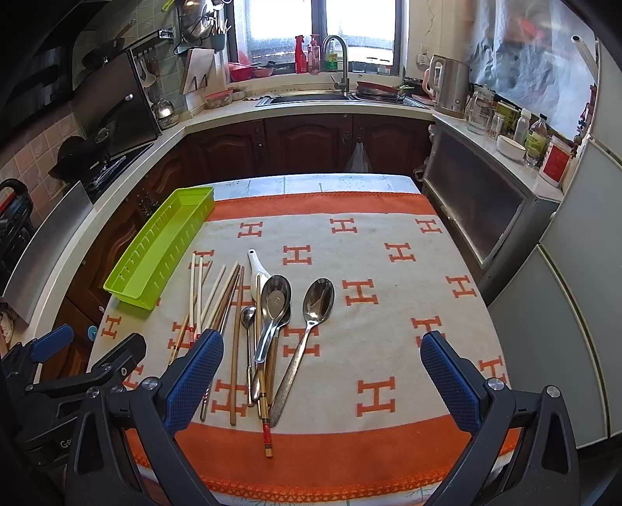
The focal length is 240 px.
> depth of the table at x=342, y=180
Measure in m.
0.564 m
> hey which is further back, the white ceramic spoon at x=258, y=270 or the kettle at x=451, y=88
the kettle
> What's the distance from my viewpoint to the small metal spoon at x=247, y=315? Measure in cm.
31.3 cm
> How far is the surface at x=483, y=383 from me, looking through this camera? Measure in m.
0.066 m
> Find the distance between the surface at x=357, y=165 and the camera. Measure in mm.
981 mm
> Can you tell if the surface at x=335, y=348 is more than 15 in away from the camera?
no
